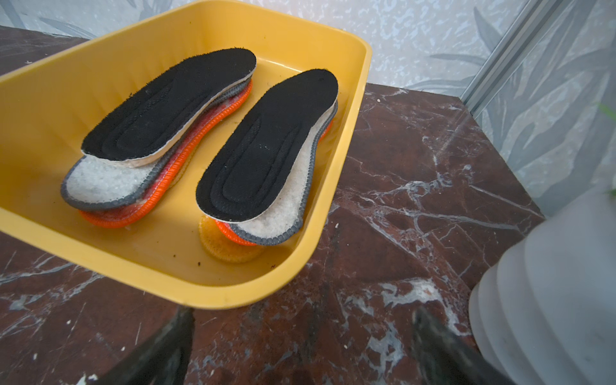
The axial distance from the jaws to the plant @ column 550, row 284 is 1.7 centimetres.
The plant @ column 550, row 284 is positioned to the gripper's right.
